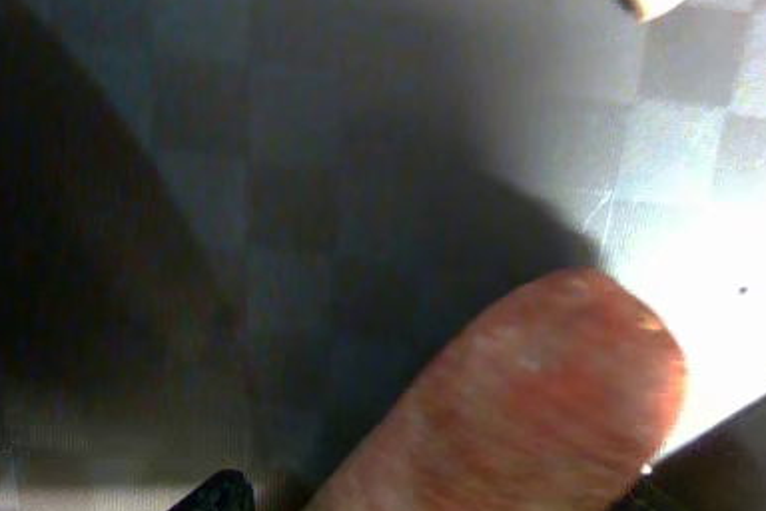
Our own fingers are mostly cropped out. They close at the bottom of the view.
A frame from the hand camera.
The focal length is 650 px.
Question: in the cam frame, jaws up or down toward the carrot
Answer: up

Question: The gripper needs to line up with the carrot; what side-to-side move does that take? Answer in mm.
Answer: 13 to the right

